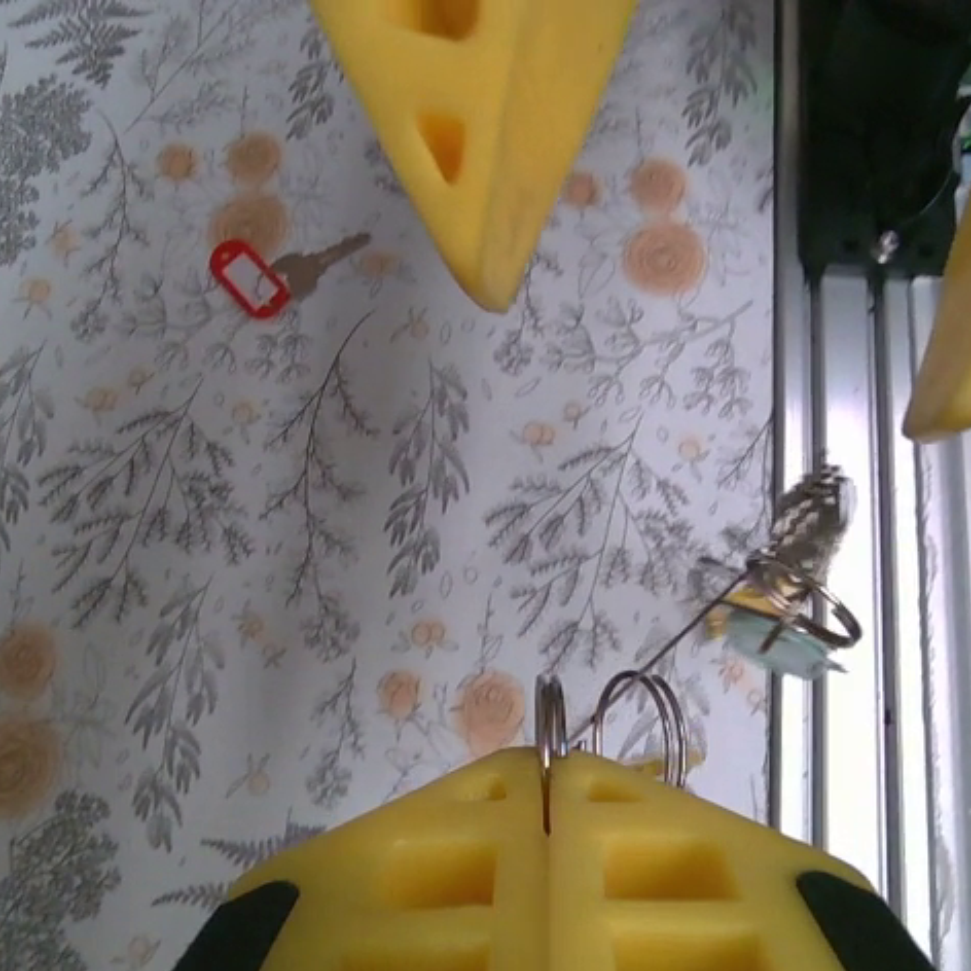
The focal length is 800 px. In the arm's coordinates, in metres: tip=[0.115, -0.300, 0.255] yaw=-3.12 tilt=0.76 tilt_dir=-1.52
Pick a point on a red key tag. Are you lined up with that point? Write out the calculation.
Red key tag: at (239, 268)
Going straight down, the gripper lands at: (559, 761)
Error right in the picture ≈ -0.148 m
Error up in the picture ≈ 0.225 m
Picture right, in the arm's axes = (cos(yaw), sin(yaw)) = (cos(-3.12), sin(-3.12)) = (-1.000, -0.022)
Picture up, in the arm's axes = (-sin(yaw), cos(yaw)) = (0.022, -1.000)
Move = error right * picture right + error up * picture up = -0.148 * (-1.000, -0.022) + 0.225 * (0.022, -1.000) = (0.153, -0.222) m
Goal = tip + move = (0.115, -0.300) + (0.153, -0.222) = (0.268, -0.522) m
Distance to move = sqrt(0.153^2 + (-0.222)^2) = 0.270 m
Lined up (within 0.02 m)? 0.270 >= 0.02, so no
